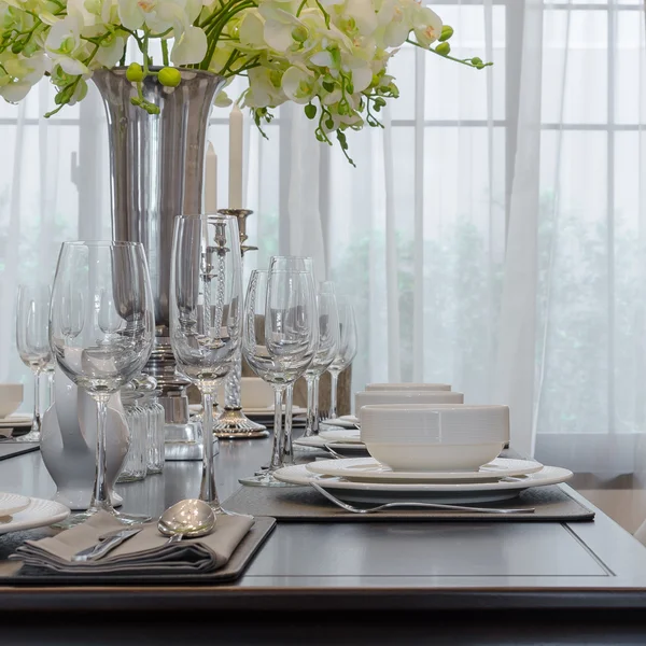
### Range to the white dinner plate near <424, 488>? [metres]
about 1.415 m

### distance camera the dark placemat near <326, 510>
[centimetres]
about 139.5 cm

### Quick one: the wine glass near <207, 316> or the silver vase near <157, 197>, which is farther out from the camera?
the silver vase

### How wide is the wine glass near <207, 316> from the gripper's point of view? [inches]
about 2.4 in

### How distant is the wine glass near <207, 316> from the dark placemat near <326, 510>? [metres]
about 0.196 m

